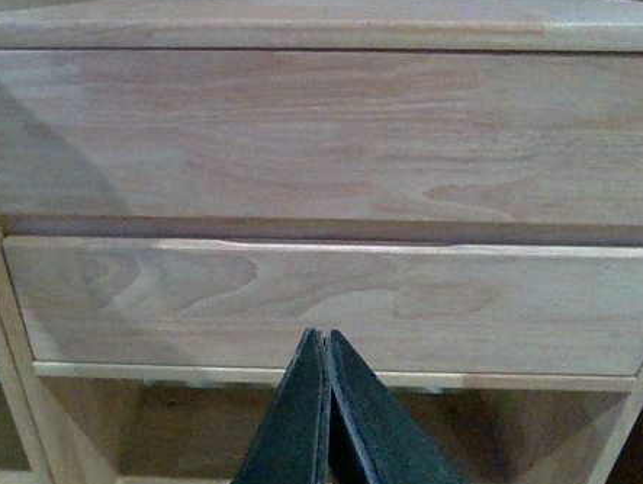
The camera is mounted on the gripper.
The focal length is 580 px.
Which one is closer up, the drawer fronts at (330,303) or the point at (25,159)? The point at (25,159).
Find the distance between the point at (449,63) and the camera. 382 millimeters.
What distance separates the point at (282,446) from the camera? 71 millimeters.
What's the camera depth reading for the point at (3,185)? 422 millimeters.
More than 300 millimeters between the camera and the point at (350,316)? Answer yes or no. Yes.
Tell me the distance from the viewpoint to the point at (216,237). 467 millimeters.
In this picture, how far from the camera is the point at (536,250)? 477 millimeters.
